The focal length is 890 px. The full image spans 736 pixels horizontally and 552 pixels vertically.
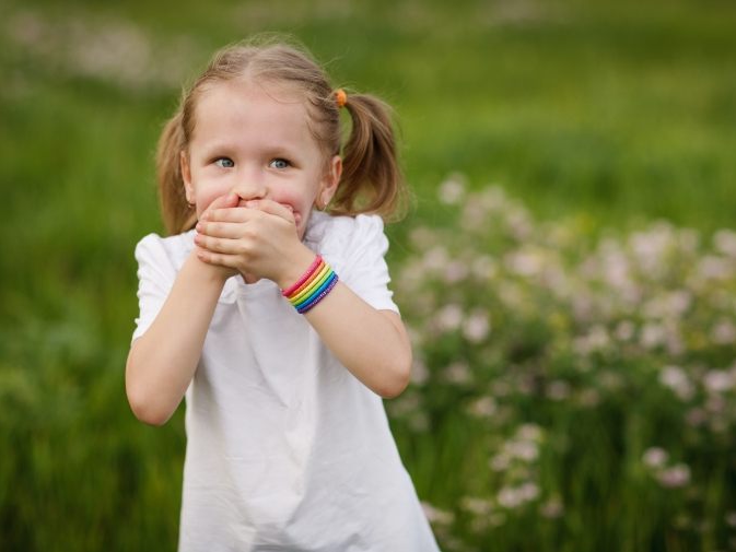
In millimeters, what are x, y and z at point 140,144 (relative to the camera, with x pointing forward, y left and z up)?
(6541, 1669, 963)

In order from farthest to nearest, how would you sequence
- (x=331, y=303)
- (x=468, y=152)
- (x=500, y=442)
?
(x=468, y=152) → (x=500, y=442) → (x=331, y=303)

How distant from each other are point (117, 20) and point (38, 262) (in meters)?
8.51

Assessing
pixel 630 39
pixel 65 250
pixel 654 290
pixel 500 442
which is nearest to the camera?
pixel 500 442

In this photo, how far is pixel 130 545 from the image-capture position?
2.61m

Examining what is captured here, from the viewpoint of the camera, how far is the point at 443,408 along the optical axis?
129 inches

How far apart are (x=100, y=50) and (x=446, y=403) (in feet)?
22.3

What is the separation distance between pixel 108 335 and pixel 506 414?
1.78m

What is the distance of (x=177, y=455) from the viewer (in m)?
3.04

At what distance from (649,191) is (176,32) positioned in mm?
7493

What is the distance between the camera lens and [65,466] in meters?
2.90

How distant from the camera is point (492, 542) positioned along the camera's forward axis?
102 inches

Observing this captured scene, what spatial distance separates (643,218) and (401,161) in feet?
10.5

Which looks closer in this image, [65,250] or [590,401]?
[590,401]

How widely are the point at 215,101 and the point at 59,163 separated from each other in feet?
15.5

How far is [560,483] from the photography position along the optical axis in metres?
2.88

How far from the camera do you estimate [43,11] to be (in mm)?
11466

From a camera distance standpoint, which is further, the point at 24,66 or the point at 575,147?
the point at 24,66

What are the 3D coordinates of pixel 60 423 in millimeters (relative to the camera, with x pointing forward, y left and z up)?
(3062, 1055, -507)

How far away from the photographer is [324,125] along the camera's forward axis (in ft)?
5.63

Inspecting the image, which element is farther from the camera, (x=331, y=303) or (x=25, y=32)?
(x=25, y=32)

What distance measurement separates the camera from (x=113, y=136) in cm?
661

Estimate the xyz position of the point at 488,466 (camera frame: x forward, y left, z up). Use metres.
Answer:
(2.85, -0.39, -0.61)
